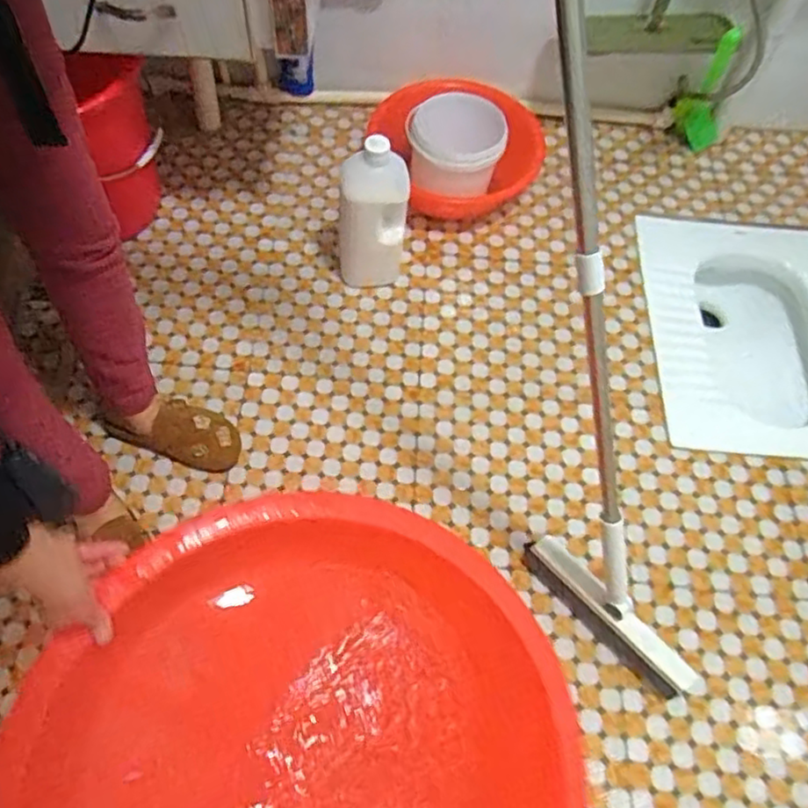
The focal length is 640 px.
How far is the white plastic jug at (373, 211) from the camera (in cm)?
109.2
